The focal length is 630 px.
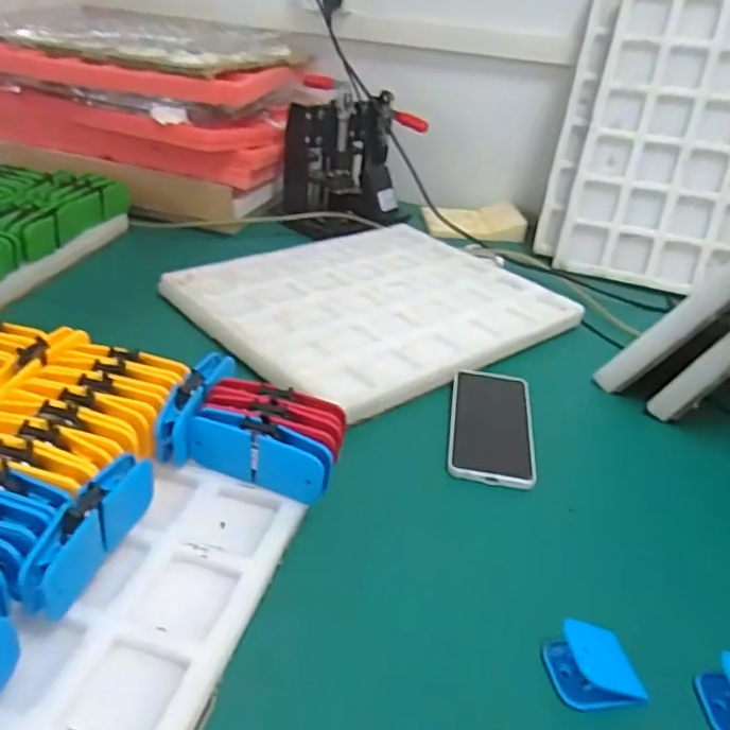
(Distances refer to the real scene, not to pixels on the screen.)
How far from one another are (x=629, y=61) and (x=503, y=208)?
0.312 metres

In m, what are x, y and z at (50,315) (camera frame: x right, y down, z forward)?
(-0.350, -0.055, 0.704)

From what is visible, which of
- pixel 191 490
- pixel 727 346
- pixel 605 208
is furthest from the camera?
pixel 605 208

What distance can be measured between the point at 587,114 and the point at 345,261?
45.0 cm

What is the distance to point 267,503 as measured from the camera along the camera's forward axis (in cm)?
48.1

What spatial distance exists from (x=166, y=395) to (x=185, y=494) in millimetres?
80

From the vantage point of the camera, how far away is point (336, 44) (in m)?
1.074

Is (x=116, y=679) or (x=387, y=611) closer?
(x=116, y=679)

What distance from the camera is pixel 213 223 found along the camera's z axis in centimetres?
100.1

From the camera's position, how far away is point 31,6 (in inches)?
45.00

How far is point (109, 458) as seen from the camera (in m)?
0.443

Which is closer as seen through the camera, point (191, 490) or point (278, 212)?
point (191, 490)

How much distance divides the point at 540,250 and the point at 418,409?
1.728 ft

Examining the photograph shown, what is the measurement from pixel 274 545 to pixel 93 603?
119mm

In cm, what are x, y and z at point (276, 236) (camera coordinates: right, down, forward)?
(-14.4, -21.0, 103.0)

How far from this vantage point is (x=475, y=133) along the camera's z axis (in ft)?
3.760

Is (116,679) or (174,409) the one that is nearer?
(116,679)

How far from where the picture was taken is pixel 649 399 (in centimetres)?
68.2

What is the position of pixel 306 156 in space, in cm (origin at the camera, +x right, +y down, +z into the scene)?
(-9.5, -33.5, 101.7)

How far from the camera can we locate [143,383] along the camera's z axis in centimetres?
51.7

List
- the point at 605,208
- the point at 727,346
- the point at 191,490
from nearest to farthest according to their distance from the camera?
1. the point at 191,490
2. the point at 727,346
3. the point at 605,208

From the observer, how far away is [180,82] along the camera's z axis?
888 millimetres

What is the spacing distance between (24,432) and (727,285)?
0.614m
